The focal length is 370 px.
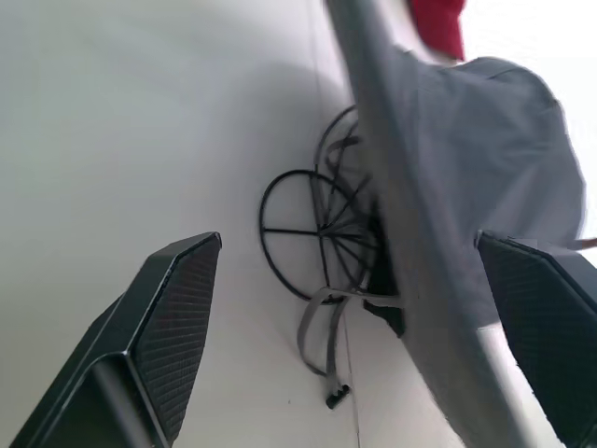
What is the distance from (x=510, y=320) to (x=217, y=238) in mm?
77

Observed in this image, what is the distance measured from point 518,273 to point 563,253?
0.035ft

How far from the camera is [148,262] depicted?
75 mm

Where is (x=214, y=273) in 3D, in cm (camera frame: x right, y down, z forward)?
(-2.1, 1.3, 9.6)

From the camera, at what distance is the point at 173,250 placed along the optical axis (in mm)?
81

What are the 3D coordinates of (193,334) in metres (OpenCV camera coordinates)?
(-0.022, 0.024, 0.080)

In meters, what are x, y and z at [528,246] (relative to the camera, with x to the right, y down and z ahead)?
(0.051, 0.005, 0.080)

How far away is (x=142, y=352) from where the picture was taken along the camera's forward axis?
0.060 m

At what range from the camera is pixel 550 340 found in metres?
0.070

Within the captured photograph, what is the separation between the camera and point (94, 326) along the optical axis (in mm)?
61

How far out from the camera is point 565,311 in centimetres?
6.6

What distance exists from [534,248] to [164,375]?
79 mm

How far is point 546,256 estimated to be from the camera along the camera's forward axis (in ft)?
0.242

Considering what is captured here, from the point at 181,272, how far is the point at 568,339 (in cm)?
7.4

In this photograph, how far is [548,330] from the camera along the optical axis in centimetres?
7.1

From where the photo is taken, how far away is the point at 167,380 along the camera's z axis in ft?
0.221

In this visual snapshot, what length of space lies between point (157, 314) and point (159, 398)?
0.050 ft
